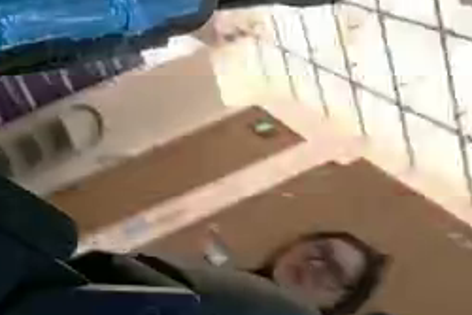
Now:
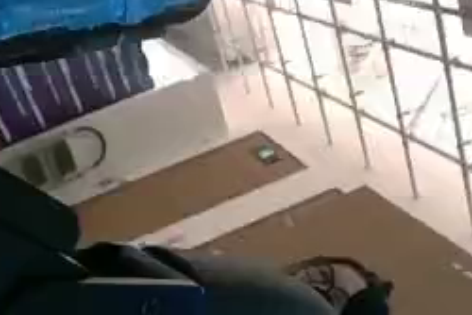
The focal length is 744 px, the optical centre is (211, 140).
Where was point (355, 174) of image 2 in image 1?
[352, 146]
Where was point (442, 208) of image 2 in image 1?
[439, 178]
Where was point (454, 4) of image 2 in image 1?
out of view
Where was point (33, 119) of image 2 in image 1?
[22, 100]
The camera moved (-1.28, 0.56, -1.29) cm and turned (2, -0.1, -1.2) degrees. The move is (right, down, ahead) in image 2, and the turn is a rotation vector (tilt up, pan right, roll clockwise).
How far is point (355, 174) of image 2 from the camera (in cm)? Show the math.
Match in image 1: (352, 146)
Lens distortion: small
Without the rotation = (352, 146) rotated by (-2, 0.1, 1.2) degrees = (353, 175)
Shift in x = 353 − 355 = -2 px, too small to triangulate
Depth by eye ≈ 386.9 cm
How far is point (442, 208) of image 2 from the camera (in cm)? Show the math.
Match in image 1: (439, 178)
Lens distortion: small
Without the rotation = (439, 178) rotated by (-2, 0.1, 1.2) degrees = (440, 209)
Shift in x = 440 − 442 = -2 px, too small to triangulate
Depth by eye ≈ 336.7 cm
